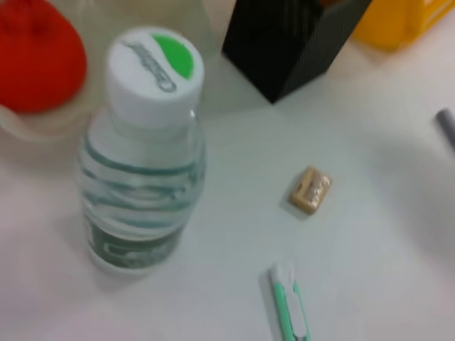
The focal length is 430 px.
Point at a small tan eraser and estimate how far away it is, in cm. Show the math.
Pixel: (307, 197)
Edge pixels: (299, 183), (323, 198)
Apparent size = sqrt((323 - 299)**2 + (198 - 183)**2) = 28 px
True size ~ 2.1 cm
Depth = focal length * true size / apparent size = 430 * 2.1 / 28 = 32.2 cm
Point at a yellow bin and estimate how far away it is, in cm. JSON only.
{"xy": [391, 24], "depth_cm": 39.3}
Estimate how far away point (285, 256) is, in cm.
30.8
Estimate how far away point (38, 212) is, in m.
0.29
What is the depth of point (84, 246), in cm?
28.2
